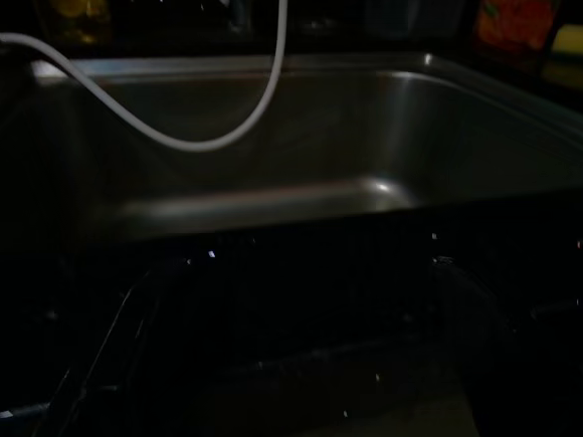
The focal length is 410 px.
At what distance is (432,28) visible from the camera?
0.60 m

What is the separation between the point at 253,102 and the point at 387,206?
253 millimetres

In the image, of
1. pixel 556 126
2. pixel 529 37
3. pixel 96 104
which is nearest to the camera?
pixel 556 126

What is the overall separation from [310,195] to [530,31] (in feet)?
1.18

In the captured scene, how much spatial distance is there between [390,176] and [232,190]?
0.792ft

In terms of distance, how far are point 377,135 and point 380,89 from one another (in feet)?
0.22

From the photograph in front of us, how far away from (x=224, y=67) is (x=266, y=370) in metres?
0.47

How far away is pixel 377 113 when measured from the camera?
59.2 cm

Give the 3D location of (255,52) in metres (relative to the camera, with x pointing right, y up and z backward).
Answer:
(-0.048, 0.219, -0.531)

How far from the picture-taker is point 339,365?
123 millimetres

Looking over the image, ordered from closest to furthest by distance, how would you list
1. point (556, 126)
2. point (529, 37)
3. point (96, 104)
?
point (556, 126) < point (96, 104) < point (529, 37)

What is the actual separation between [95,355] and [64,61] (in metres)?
0.49

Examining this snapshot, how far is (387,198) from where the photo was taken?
62.9 centimetres

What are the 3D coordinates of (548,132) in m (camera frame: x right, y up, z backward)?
(0.255, 0.086, -0.410)

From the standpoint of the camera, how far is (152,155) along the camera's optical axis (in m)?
0.53

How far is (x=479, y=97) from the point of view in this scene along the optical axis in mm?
489

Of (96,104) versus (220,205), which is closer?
(96,104)

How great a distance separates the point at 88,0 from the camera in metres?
0.48

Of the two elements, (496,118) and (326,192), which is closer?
(496,118)

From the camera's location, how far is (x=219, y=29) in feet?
1.83

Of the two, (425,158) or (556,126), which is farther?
(425,158)

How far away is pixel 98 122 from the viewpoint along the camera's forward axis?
1.544 ft

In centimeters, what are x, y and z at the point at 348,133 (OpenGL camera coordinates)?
(8.2, 12.7, -60.2)
